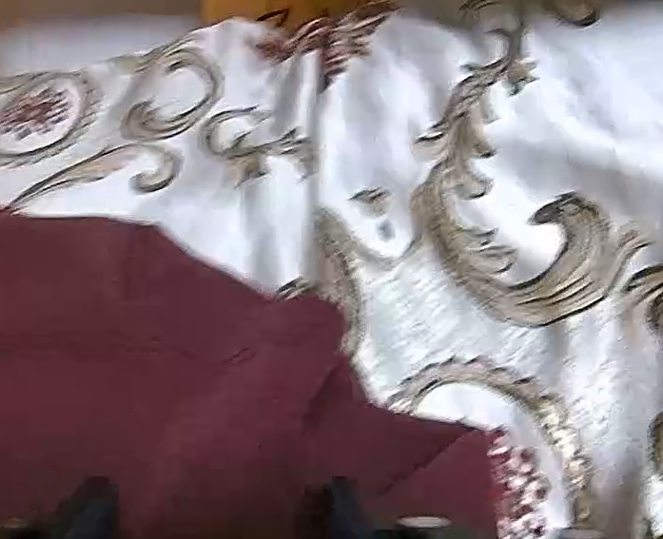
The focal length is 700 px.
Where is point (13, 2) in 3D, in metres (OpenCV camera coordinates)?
(-0.193, -0.174, 0.394)

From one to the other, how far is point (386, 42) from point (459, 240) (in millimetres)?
127

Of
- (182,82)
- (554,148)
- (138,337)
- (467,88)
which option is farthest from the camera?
(182,82)

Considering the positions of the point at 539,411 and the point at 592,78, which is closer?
the point at 539,411

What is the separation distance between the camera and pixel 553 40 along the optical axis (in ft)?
0.963

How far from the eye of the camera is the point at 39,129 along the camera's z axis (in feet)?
1.077

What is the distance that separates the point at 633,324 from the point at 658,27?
0.463ft

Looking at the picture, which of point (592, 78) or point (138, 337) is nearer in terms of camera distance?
point (138, 337)

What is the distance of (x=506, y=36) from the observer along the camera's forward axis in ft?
1.009

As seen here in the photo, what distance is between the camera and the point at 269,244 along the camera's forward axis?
0.805ft

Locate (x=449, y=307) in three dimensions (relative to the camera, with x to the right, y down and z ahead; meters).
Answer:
(0.040, 0.012, 0.237)

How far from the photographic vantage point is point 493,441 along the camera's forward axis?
8.24 inches

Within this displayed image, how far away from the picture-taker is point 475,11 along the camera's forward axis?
0.328 meters

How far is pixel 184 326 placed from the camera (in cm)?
19.7

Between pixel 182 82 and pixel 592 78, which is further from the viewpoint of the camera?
pixel 182 82

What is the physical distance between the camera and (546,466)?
203mm

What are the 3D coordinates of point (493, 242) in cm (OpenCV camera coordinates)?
(5.8, -1.0, 24.9)

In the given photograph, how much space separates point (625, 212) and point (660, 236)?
17mm

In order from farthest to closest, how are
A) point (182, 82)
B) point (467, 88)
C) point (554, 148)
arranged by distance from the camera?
point (182, 82)
point (467, 88)
point (554, 148)

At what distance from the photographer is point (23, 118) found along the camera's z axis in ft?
1.091

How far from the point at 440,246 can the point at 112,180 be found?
142 mm

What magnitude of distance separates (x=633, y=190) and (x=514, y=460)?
10.3 centimetres
